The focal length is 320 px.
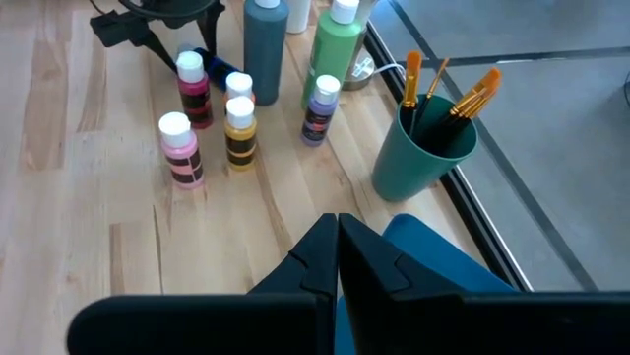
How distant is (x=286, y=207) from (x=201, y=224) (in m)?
0.097

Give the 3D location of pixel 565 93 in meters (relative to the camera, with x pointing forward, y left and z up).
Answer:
(2.061, -1.642, 0.528)

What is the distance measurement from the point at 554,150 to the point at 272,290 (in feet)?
7.163

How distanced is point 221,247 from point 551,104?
233.6cm

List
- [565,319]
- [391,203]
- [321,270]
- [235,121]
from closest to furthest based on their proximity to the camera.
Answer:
[565,319], [321,270], [235,121], [391,203]

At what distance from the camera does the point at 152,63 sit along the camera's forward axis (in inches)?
17.89

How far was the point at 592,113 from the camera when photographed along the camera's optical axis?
6.531 ft

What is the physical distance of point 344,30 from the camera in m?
0.347

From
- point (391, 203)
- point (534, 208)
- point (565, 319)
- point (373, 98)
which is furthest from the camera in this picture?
point (534, 208)

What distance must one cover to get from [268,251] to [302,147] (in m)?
0.148

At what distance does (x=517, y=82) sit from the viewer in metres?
2.029

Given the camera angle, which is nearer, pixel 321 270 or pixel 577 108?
pixel 321 270

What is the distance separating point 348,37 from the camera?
0.351 meters

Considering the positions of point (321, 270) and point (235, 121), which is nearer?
point (321, 270)

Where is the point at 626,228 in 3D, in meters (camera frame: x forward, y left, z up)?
(1.561, -1.541, -0.265)

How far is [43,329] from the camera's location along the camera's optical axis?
27.6cm

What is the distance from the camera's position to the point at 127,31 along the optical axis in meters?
0.360

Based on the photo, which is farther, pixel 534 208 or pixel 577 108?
pixel 577 108

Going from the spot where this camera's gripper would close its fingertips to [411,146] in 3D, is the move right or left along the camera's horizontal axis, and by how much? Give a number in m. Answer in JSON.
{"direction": "right", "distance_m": 0.083}

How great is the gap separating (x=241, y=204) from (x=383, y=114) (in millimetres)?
253

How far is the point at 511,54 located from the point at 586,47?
2.465 feet

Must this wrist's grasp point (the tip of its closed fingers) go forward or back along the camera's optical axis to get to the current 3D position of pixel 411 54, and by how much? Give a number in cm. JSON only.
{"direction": "forward", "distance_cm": 18.4}

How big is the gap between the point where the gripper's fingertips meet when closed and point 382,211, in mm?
299

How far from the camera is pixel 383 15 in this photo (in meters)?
2.155

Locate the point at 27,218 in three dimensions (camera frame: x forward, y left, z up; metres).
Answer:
(0.320, 0.289, -0.044)

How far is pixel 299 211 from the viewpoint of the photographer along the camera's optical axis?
37.8cm

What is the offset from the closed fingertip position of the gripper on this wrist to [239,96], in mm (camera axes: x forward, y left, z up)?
(223, 87, 100)
